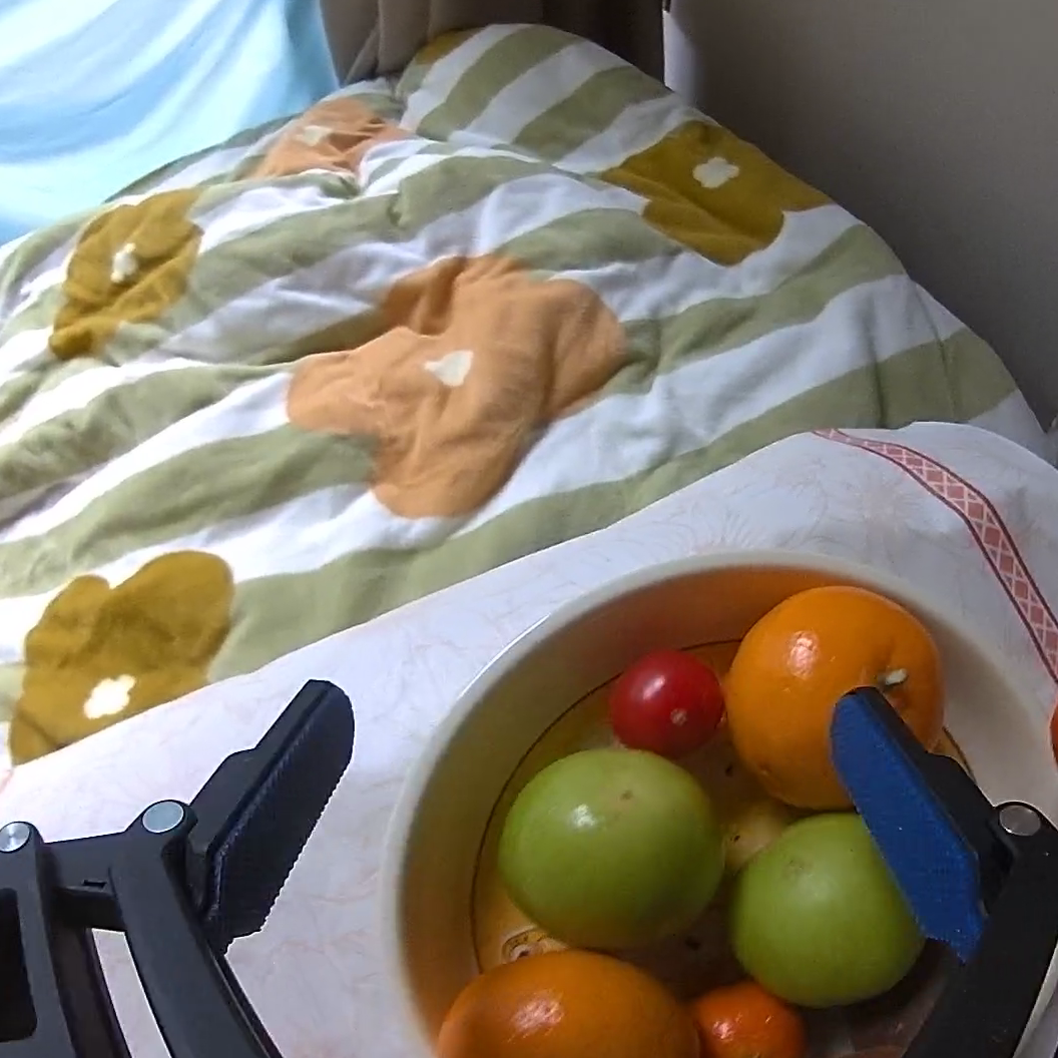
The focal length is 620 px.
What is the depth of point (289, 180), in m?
0.535
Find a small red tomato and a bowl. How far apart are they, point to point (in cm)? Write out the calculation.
Small red tomato: pixel (666, 703), depth: about 14.7 cm
Bowl: pixel (694, 599), depth: about 16.8 cm
Offset across the image: about 2.5 cm
Depth offset = 16.8 - 14.7 = 2.1 cm
Total distance = sqrt(offset across the image^2 + depth offset^2) = sqrt(2.5^2 + 2.1^2) = 3.3 cm
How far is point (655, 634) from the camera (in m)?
0.170
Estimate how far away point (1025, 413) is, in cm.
43.0
